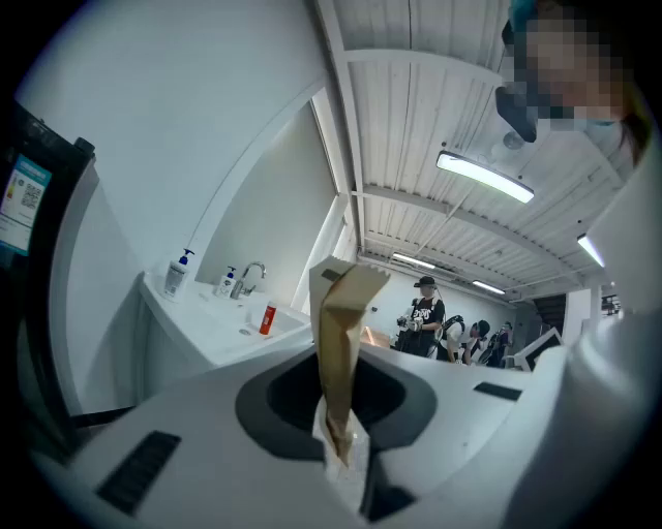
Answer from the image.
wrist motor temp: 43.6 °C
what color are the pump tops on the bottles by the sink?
The pump tops are dark blue.
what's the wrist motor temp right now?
43.6 °C
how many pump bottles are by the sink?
There are two pump bottles by the sink.
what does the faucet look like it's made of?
It looks like shiny metal.
How far away from the viewer does the sink counter at (200, 332) sit? A rough figure will do.
0.3 m
